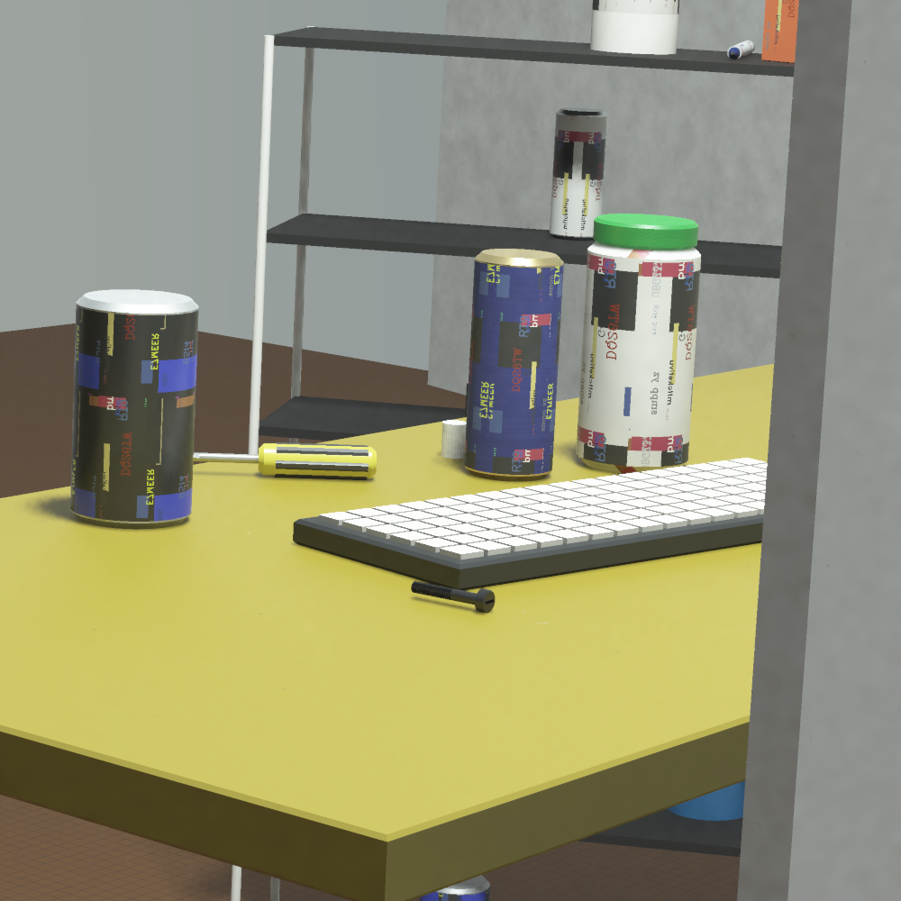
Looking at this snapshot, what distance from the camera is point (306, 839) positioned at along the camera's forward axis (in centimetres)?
124.6

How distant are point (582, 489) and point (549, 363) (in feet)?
0.398

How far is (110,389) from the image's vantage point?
1.724 meters

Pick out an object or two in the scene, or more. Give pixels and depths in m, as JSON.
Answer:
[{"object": "can", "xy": [133, 408], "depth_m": 1.724}, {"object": "jar", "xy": [638, 343], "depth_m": 1.947}]

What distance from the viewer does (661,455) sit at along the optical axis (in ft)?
6.442

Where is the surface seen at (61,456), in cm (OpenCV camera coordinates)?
(-76.0, 1.1, 631.4)

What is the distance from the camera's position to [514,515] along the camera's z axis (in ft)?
5.730

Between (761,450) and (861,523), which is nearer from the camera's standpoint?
(861,523)

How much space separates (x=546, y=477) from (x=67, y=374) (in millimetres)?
5411

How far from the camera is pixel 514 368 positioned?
1.909 metres

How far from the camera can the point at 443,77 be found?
725.3 cm

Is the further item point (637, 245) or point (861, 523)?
point (637, 245)

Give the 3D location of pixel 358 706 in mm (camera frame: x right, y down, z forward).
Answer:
(-40, 111, 1404)

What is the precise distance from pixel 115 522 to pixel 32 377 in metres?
5.522

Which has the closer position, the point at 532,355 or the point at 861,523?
the point at 861,523

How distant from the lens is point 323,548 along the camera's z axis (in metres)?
1.704

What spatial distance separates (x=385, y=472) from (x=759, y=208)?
14.914 feet

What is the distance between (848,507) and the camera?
109.3 cm
